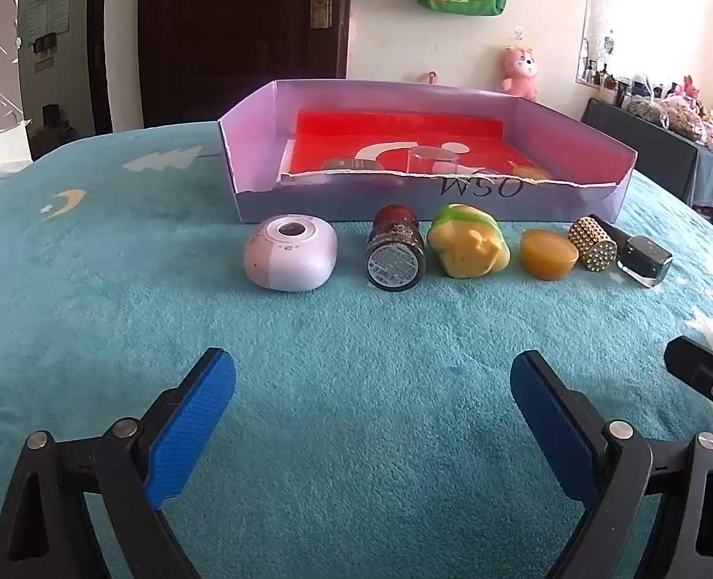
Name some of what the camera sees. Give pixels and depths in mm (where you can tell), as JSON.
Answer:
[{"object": "teal blanket", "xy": [374, 324], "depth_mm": 155}, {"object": "shallow lilac box", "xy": [281, 209]}, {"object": "pale lilac rounded case", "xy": [290, 255], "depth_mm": 157}, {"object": "amber dome", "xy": [549, 255], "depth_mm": 174}]

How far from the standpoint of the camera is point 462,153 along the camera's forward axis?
349 millimetres

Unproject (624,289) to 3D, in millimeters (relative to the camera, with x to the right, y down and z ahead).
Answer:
(165, 5, 176)

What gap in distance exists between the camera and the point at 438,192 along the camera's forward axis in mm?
204

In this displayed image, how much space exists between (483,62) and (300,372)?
4.581 feet

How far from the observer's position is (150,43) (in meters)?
0.88

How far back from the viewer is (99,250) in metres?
0.19

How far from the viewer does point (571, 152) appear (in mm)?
291

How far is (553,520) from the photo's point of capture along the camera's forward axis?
0.273 ft

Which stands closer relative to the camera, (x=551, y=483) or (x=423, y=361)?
(x=551, y=483)

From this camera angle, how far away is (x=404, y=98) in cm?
35.9

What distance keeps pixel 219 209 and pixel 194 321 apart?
4.40 inches

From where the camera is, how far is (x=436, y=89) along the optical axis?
14.02 inches

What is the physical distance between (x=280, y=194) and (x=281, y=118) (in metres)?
0.22

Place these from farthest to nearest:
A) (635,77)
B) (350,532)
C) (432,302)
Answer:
(635,77) > (432,302) > (350,532)

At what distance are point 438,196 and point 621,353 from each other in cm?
13.9

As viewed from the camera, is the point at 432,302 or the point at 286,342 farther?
the point at 432,302

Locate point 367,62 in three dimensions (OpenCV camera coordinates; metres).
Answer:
(0.033, -0.811, 1.098)
